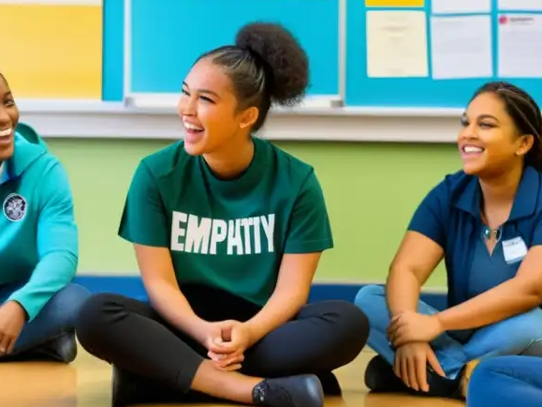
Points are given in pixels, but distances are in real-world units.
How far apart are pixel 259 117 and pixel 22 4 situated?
4.07 ft

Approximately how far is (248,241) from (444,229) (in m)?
0.51

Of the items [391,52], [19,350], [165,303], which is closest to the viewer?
[165,303]

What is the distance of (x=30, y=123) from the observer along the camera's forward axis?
304 centimetres

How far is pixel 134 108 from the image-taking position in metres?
3.01

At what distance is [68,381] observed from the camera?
2244 millimetres

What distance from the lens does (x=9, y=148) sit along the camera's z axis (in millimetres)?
2349

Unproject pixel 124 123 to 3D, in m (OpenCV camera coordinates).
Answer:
(-0.47, -0.25, 3.03)

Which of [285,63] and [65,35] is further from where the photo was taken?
[65,35]

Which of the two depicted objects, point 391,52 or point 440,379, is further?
point 391,52

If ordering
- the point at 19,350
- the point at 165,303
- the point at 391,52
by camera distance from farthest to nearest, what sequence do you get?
the point at 391,52
the point at 19,350
the point at 165,303

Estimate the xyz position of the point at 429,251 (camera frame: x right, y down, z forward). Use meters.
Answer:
(0.37, 0.11, 2.30)

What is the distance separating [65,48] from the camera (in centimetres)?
304

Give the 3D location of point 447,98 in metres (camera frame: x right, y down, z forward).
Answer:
(0.55, -0.33, 3.02)

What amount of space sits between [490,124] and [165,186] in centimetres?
76

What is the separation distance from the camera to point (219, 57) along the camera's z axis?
211cm

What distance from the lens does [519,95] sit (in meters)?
2.26

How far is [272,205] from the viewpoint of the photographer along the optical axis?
2114 mm

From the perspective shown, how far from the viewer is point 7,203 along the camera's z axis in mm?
2427

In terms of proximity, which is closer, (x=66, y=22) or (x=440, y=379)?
(x=440, y=379)

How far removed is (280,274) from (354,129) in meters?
1.02

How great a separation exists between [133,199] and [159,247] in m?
0.12

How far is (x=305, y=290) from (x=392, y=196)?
40.1 inches
